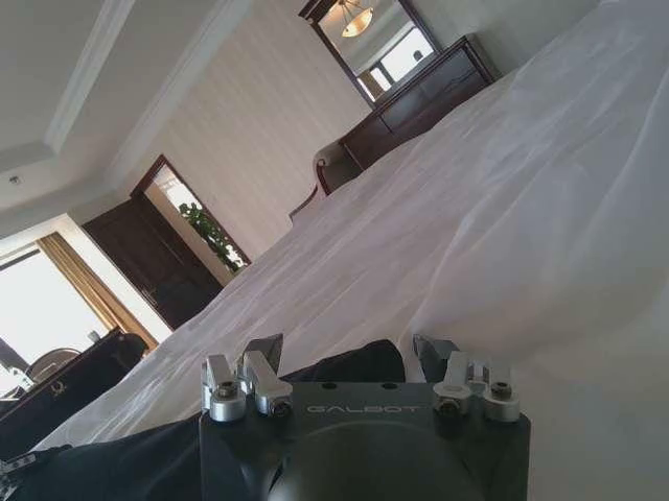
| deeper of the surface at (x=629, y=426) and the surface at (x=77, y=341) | the surface at (x=77, y=341) |
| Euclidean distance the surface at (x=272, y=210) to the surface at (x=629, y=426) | 14.2 feet |
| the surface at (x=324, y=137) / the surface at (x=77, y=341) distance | 12.0 feet |
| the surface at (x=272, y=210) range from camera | 14.3 feet |
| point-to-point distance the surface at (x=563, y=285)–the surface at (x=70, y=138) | 14.6 feet |
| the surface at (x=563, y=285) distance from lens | 0.6 feet |
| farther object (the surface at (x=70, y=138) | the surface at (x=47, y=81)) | the surface at (x=70, y=138) |
